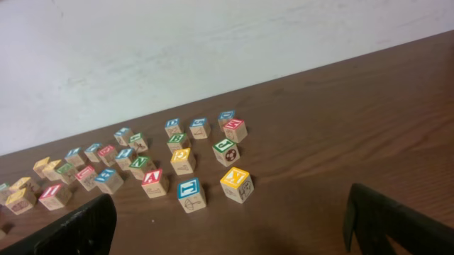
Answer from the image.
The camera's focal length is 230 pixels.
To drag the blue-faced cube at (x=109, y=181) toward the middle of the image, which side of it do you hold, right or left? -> right
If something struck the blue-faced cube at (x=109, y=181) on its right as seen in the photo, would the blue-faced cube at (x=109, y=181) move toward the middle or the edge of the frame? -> the edge
